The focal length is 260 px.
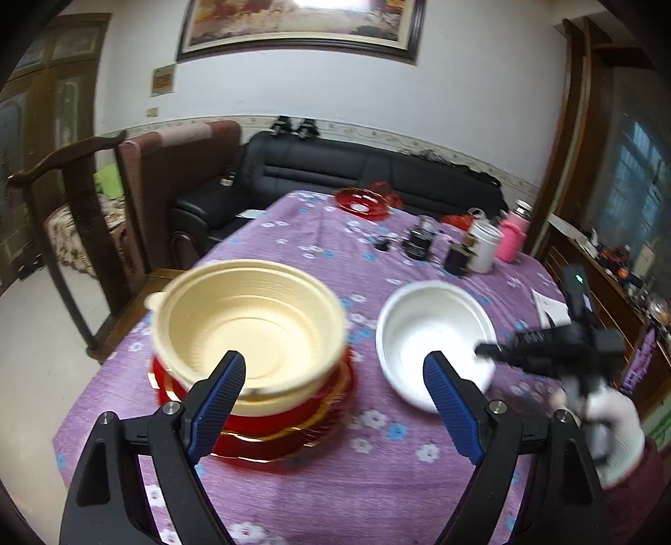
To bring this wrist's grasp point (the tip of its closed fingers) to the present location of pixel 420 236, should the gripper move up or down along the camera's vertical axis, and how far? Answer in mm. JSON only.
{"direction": "up", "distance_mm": 134}

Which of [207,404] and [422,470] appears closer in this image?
[207,404]

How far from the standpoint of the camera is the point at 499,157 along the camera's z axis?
1.45 metres

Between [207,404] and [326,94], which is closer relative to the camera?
[207,404]

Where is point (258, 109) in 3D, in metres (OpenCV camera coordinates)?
(-0.566, -1.280, 1.529)

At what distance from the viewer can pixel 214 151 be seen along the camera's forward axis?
4.497 feet

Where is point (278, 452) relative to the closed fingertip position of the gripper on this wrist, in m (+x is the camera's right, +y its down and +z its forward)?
(-0.042, 0.093, 0.030)

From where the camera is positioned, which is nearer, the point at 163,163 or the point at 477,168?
the point at 163,163

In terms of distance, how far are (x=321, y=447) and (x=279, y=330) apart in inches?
4.77

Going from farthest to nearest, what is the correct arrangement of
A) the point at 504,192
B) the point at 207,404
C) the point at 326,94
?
the point at 504,192
the point at 326,94
the point at 207,404

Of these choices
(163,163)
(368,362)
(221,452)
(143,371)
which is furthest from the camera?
(163,163)

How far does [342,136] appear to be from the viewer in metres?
1.59

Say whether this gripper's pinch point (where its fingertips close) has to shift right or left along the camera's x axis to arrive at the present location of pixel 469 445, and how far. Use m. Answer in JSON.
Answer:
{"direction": "right", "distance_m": 0.044}

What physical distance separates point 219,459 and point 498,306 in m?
0.53

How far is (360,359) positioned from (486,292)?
351 millimetres

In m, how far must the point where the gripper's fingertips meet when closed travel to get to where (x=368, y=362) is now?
0.20

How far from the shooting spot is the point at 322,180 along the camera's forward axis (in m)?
1.50

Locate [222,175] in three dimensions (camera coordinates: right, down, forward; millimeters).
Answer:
(-773, -737, 1538)

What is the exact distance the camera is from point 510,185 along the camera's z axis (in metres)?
1.52

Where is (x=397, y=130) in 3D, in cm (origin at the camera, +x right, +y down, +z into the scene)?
(43.0, -103.9, 150.6)

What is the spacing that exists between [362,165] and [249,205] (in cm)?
75.2

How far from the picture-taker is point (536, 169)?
4.613ft

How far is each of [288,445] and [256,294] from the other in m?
0.14

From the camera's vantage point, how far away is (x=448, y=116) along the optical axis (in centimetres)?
137.7

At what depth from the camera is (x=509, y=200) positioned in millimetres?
1584

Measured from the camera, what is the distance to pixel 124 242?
110.0 cm

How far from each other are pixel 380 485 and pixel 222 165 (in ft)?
6.03
